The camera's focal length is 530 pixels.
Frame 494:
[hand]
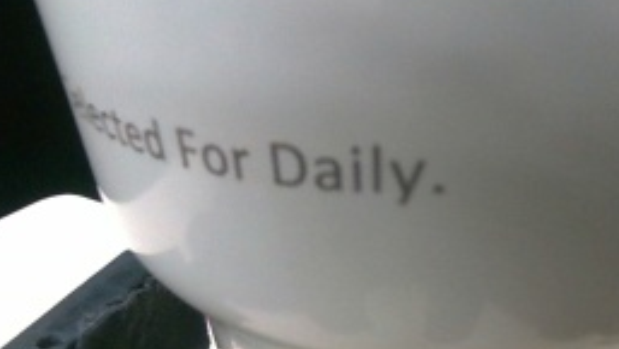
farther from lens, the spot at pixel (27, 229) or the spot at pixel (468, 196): the spot at pixel (27, 229)
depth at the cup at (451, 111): 35 millimeters
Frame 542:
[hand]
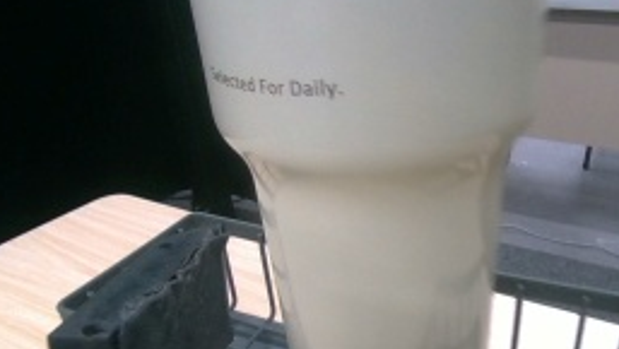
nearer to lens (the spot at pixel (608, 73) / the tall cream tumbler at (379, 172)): the tall cream tumbler at (379, 172)
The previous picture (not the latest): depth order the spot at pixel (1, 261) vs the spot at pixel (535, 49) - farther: the spot at pixel (1, 261)
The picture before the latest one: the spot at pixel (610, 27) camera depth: 32 millimeters
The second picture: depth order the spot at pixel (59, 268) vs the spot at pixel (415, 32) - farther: the spot at pixel (59, 268)
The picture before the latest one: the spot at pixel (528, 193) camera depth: 36 millimeters
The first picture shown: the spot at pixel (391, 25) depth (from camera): 33 millimeters
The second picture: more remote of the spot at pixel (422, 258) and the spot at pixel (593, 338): the spot at pixel (593, 338)
